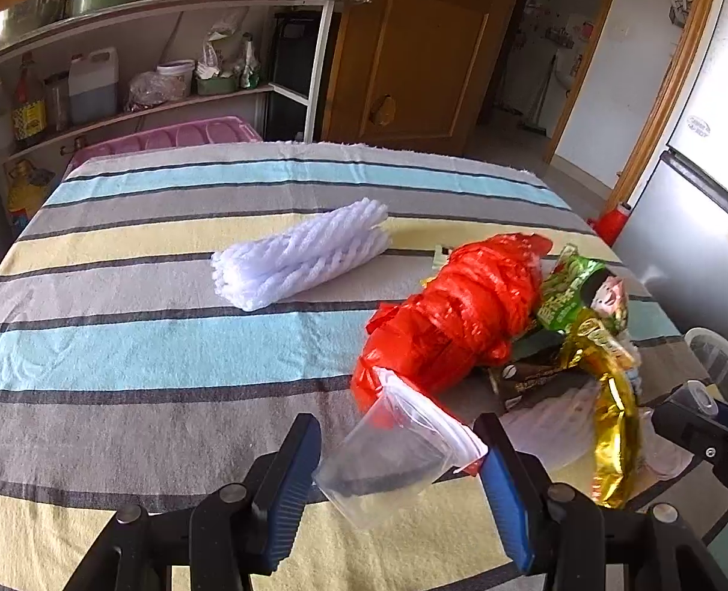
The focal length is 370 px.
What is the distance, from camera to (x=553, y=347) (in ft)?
0.65

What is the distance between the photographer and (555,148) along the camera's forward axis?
2264 millimetres

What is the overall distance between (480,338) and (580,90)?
8.784 feet

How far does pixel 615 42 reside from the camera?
1.55m

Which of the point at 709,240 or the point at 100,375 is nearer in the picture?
the point at 100,375

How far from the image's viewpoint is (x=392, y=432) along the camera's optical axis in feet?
0.39

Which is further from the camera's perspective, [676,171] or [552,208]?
[676,171]

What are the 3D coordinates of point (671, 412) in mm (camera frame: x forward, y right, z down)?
(123, 145, 53)

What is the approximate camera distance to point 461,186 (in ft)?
1.20

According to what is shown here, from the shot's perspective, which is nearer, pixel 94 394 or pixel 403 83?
pixel 94 394

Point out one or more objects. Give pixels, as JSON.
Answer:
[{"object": "see-through cup", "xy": [397, 458]}]

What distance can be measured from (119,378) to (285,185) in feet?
0.69

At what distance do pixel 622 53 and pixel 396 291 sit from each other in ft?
8.57

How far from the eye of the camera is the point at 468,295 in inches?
5.98

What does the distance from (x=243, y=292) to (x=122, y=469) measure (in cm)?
10.6

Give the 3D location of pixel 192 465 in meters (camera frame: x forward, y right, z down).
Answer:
(0.128, -0.072, 0.068)

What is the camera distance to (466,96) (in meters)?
1.40

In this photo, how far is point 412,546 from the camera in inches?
4.60
